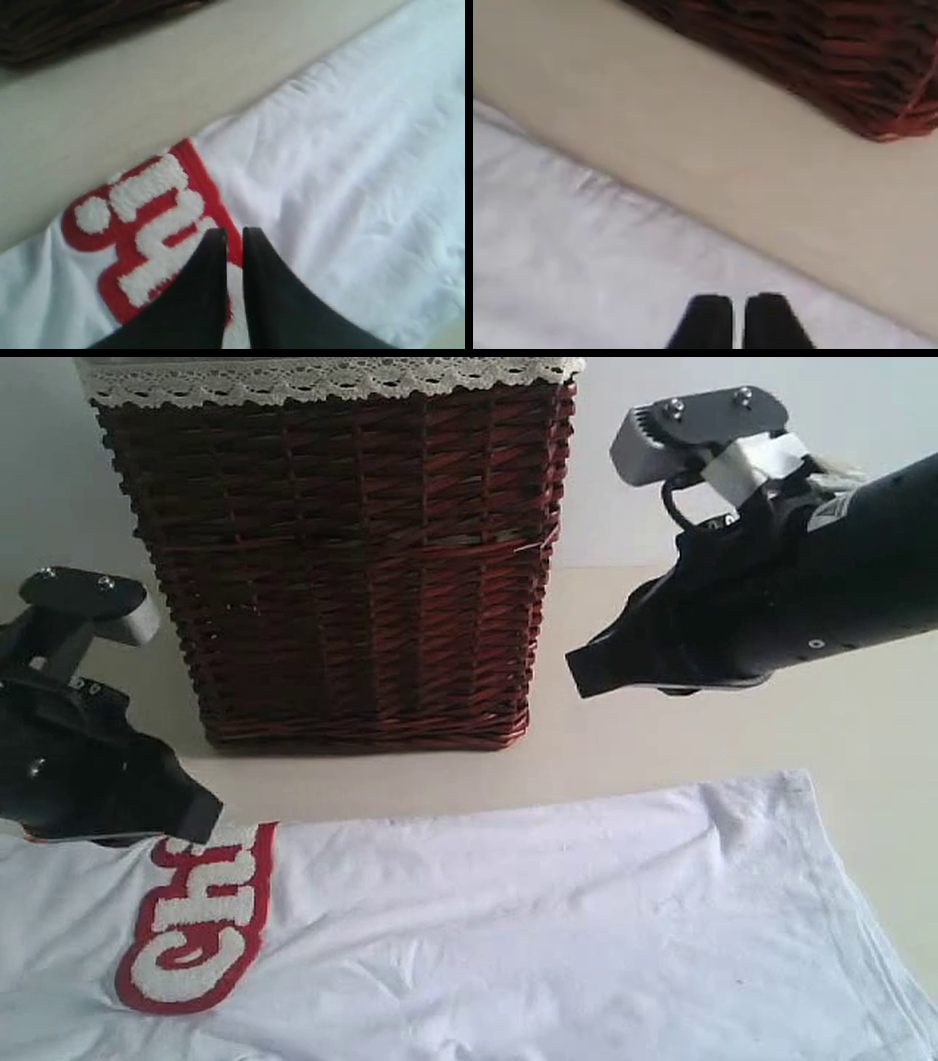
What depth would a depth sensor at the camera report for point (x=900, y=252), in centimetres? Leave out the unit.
32.5

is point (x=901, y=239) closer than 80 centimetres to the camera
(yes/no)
Yes.

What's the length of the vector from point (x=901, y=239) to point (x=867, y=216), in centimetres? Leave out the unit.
1.8

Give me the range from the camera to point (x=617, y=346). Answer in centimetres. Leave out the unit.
32.1

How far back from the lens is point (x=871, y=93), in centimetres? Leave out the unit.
31.4

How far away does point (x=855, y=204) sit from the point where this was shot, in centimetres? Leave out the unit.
33.7

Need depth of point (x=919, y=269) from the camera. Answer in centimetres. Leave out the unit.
32.1

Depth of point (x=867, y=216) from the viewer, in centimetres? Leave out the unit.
33.4

